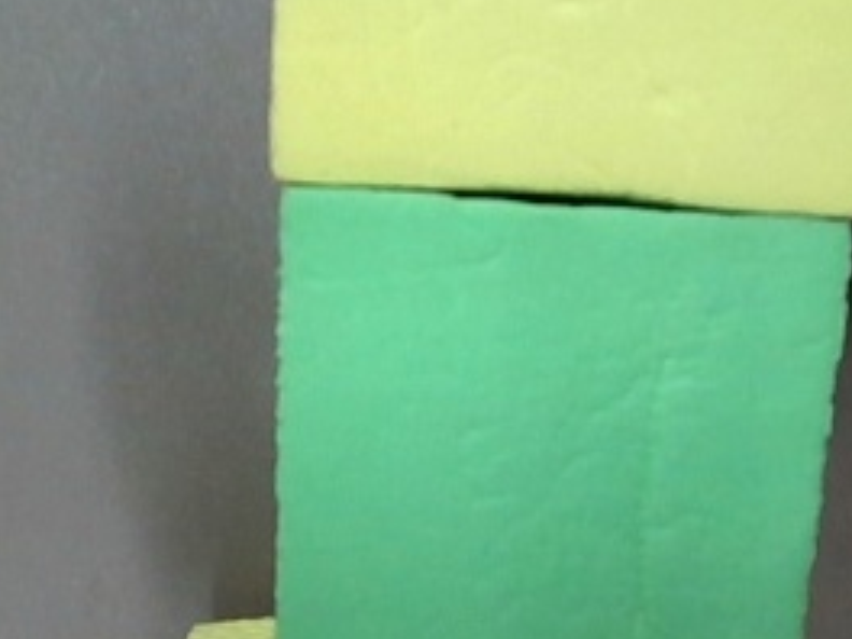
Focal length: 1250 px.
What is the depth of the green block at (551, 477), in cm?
13.2
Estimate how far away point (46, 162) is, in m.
0.185
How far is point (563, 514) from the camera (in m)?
0.133
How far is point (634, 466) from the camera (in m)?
0.132
